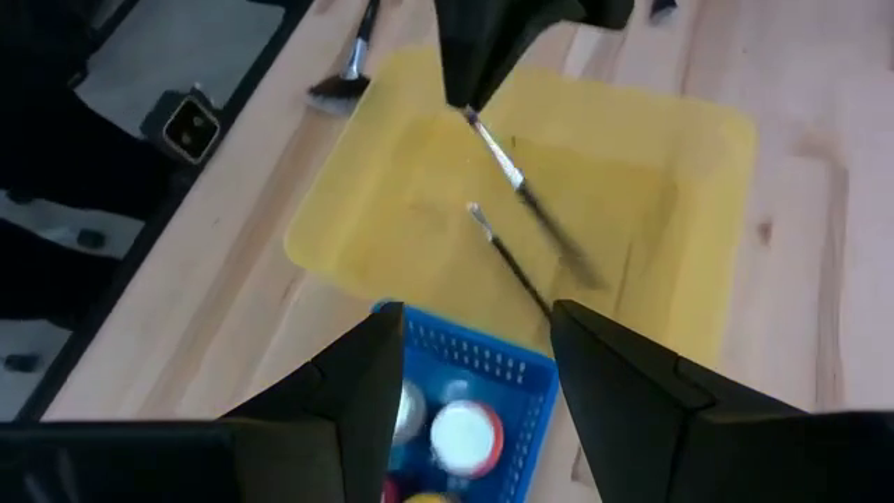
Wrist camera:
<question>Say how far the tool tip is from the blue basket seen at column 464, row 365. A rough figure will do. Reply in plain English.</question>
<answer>Looks like 20 centimeters.</answer>
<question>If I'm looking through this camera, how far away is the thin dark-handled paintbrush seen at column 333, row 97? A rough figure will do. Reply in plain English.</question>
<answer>40 centimeters, roughly.</answer>
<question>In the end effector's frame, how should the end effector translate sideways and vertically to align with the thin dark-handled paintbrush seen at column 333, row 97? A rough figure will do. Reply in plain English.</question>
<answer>Go 11 centimeters left and 4 centimeters up.</answer>
